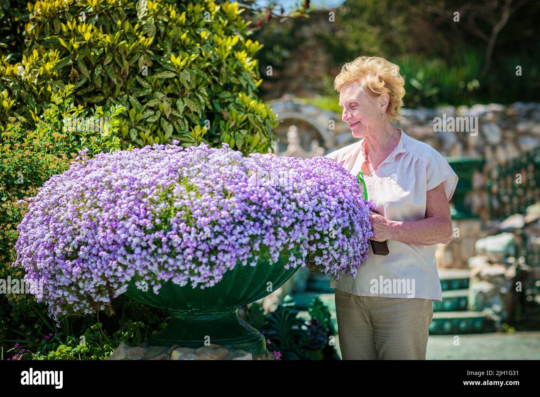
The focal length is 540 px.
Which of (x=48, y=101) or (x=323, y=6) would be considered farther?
(x=323, y=6)

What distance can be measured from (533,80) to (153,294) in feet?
43.4

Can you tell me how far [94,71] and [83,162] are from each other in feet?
2.81

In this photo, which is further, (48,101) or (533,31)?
(533,31)

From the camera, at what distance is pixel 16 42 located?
3688 mm

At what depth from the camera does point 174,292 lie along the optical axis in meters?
2.07

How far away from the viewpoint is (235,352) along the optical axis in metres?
2.20

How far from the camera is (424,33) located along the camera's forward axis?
585 inches

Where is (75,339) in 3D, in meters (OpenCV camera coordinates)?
(-1.03, 0.74, 2.86)

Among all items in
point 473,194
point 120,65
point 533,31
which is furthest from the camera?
point 533,31

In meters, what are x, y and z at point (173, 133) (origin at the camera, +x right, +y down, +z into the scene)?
(-0.57, -0.39, 3.19)

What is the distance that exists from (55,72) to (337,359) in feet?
8.41

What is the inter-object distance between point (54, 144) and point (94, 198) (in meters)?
0.95

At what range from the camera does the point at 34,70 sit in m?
3.03

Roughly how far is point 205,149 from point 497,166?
10018 millimetres

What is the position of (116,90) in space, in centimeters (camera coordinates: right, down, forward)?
(-87, -61, 306)

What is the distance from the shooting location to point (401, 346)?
2408mm

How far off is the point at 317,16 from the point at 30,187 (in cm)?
1542

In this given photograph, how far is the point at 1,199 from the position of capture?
2.70m

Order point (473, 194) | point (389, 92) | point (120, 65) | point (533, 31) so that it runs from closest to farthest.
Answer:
point (389, 92)
point (120, 65)
point (473, 194)
point (533, 31)

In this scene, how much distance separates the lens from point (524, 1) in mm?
13531

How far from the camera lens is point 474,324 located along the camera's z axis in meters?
6.75

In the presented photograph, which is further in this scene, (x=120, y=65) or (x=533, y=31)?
(x=533, y=31)
